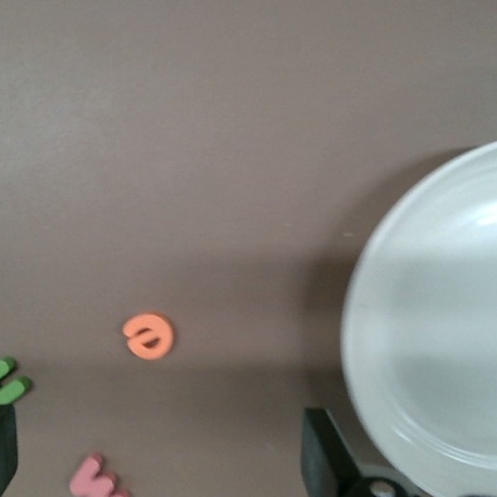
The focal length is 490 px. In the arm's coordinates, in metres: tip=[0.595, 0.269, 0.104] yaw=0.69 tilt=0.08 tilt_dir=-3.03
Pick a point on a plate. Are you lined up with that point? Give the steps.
Plate: at (467, 335)
Where the gripper would land: (187, 333)
Error right in the image: about 0.151 m
Error up in the image: about 0.001 m
Image right, in the arm's axes = (cos(yaw), sin(yaw)) = (cos(0.69), sin(0.69)) = (0.771, 0.637)
Image up, in the arm's axes = (-sin(yaw), cos(yaw)) = (-0.637, 0.771)
Move = error right * image right + error up * image up = 0.151 * (0.771, 0.637) + 0.001 * (-0.637, 0.771) = (0.116, 0.097) m
New position = tip + move = (0.595, 0.269) + (0.116, 0.097) = (0.711, 0.366) m
Distance to move = sqrt(0.116^2 + 0.097^2) = 0.151 m
Lined up (within 0.02 m)? 0.151 >= 0.02, so no
